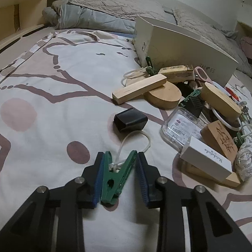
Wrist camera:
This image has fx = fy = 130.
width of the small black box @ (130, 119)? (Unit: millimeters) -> About 34 mm.
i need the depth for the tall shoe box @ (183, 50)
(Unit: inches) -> About 9.3 in.
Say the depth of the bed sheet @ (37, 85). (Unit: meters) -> About 0.163 m.
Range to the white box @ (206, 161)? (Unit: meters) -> About 0.104 m.
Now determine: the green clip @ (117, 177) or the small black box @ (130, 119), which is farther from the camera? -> The small black box.
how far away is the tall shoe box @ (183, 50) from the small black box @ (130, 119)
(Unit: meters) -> About 0.240 m.
